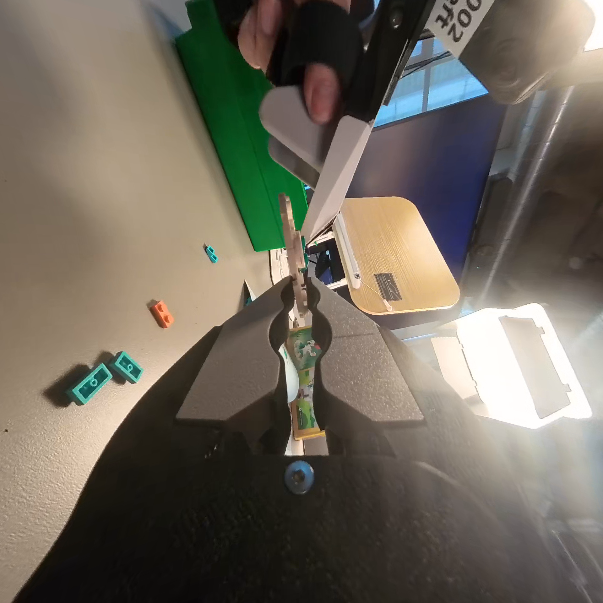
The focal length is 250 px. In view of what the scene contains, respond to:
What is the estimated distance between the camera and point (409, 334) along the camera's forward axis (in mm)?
3899

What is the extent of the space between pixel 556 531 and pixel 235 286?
5.127m

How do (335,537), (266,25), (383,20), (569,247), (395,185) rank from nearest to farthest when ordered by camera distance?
1. (335,537)
2. (383,20)
3. (266,25)
4. (395,185)
5. (569,247)

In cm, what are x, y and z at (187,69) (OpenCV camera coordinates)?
(-13.4, -27.3, 29.7)

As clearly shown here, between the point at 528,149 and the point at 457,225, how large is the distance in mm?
1284

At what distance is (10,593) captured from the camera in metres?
0.073

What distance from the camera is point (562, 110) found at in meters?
1.856

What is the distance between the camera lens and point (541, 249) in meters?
2.774

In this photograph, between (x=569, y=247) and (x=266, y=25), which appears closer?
(x=266, y=25)

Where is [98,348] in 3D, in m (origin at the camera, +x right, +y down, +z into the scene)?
(-0.093, 0.022, 0.116)

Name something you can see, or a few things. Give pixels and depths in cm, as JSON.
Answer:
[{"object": "round plate", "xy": [293, 248], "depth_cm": 10.1}, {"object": "orange brick", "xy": [162, 313], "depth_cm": 15.8}]

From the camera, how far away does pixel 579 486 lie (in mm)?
2799

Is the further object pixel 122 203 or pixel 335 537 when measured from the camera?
pixel 122 203

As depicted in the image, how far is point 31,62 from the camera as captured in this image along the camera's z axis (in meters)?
0.116

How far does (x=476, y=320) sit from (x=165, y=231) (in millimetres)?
613

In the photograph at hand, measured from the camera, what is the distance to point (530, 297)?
3055 mm

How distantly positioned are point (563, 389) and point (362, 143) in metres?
0.577

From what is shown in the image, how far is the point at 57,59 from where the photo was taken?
12.9 centimetres
